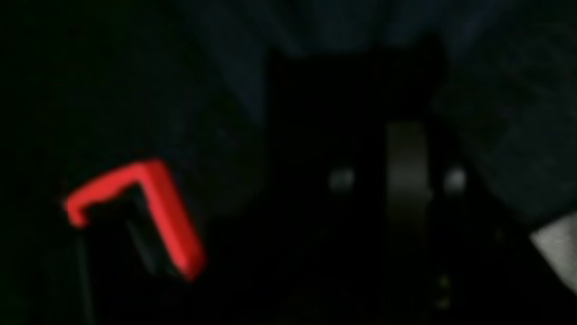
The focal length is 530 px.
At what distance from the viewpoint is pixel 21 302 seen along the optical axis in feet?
0.573

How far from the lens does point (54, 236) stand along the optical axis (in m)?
0.166

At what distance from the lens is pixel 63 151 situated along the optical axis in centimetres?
16.1

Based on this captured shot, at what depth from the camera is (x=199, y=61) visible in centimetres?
14.4

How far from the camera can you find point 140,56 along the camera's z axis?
0.148 meters

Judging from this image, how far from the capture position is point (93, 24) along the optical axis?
0.150m

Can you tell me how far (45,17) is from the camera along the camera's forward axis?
15.4 cm

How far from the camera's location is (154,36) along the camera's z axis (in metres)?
0.146

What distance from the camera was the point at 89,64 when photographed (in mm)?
153
